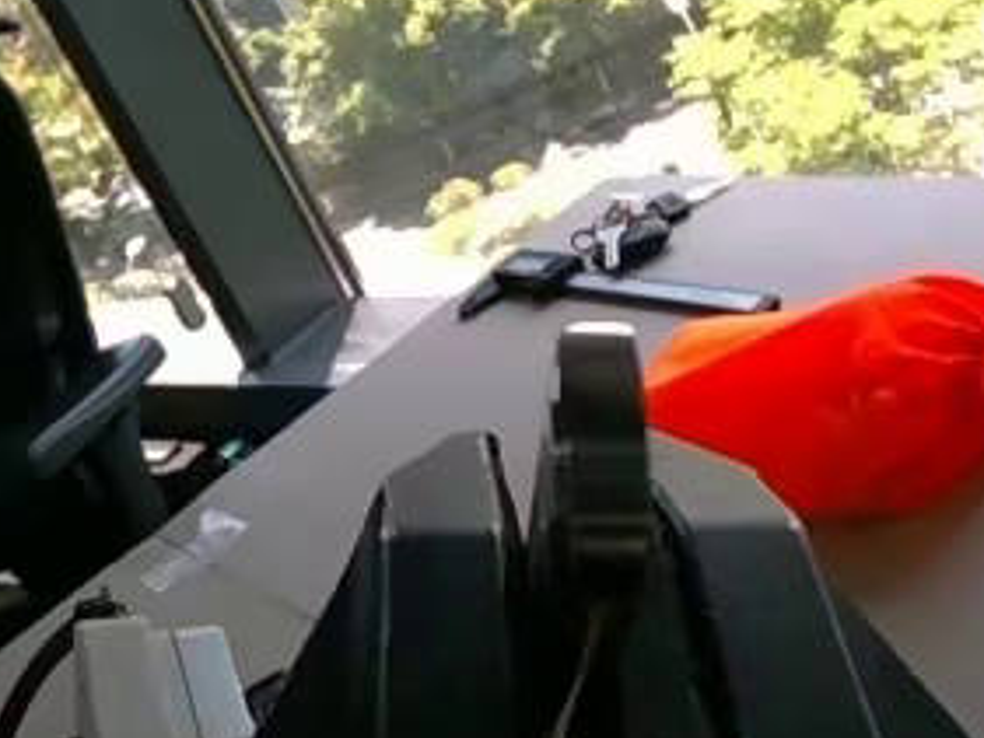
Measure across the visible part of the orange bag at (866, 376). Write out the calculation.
Actual size ≈ 8.3 cm
Endpoints: (850, 293), (894, 513)
Apparent size = sqrt((894 - 850)^2 + (513 - 293)^2) = 224 px
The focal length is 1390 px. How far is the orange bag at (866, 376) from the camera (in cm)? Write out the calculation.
Depth = focal length * actual size / apparent size = 1390 * 8.3 / 224 = 51.5 cm
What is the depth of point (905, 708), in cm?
7.0
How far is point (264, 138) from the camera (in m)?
1.760
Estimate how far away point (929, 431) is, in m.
0.497
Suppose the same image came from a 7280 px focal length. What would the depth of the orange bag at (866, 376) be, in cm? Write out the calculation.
Depth = focal length * actual size / apparent size = 7280 * 8.3 / 224 = 269.8 cm
